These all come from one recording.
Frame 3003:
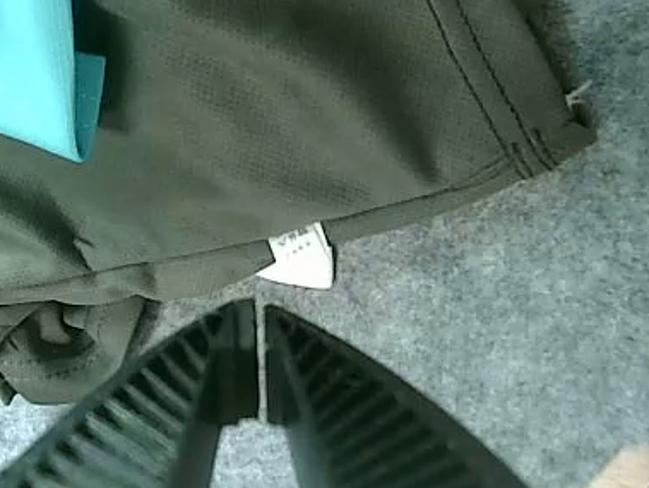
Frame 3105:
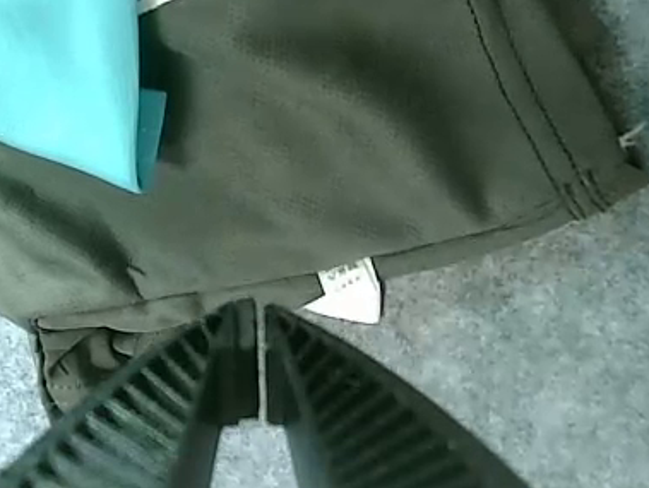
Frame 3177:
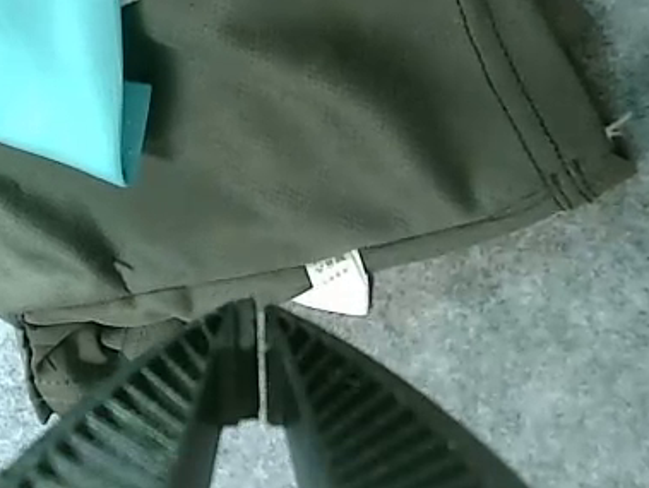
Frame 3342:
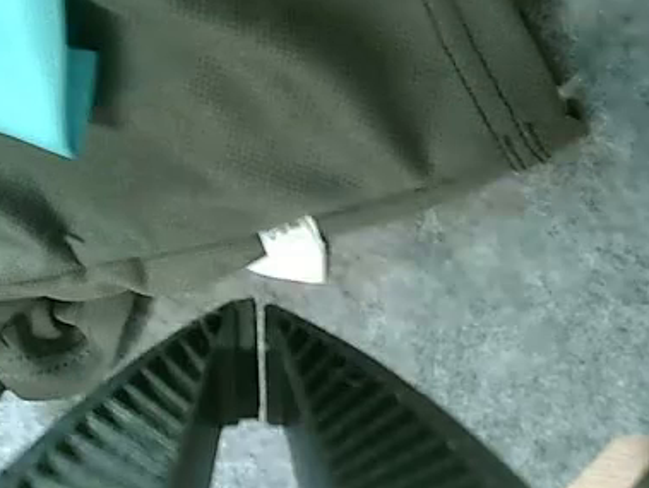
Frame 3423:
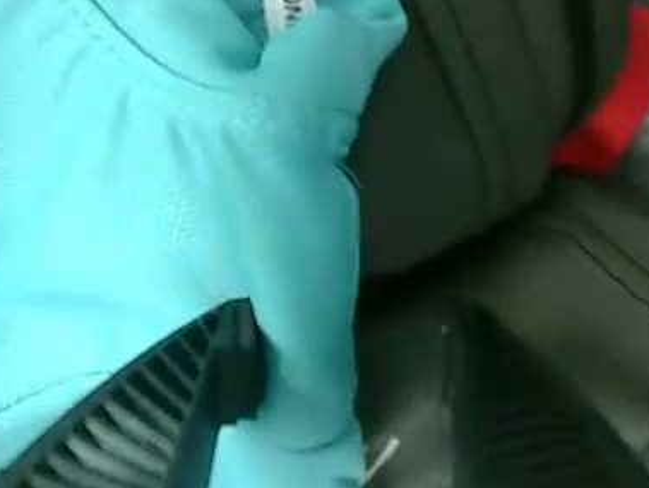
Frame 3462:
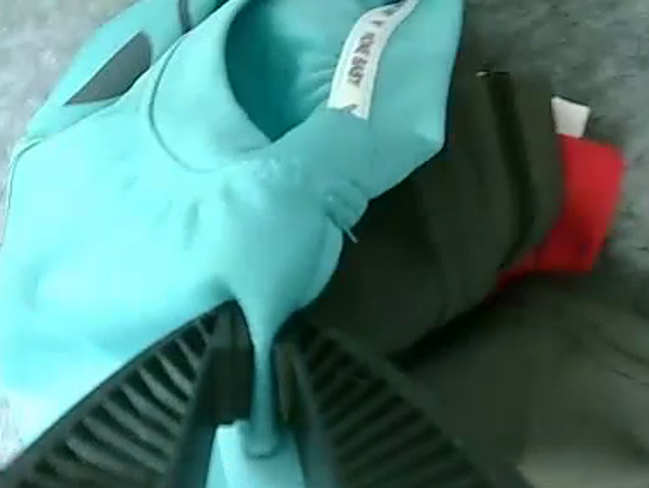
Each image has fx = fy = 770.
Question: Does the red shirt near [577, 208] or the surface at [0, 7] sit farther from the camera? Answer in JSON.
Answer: {"result": "surface at [0, 7]"}

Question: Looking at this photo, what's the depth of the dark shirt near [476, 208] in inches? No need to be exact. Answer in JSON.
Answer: {"result_in": 8}

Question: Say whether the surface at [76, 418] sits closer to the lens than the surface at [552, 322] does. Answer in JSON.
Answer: {"result": true}

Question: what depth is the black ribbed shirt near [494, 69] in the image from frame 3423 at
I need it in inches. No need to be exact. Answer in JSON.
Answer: {"result_in": 6}

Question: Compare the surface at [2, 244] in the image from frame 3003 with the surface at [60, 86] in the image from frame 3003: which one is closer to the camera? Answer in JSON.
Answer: {"result": "surface at [60, 86] in the image from frame 3003"}

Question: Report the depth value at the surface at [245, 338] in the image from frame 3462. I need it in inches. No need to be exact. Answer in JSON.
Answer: {"result_in": 5}

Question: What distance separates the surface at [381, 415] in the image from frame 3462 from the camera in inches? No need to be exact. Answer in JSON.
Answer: {"result_in": 4}

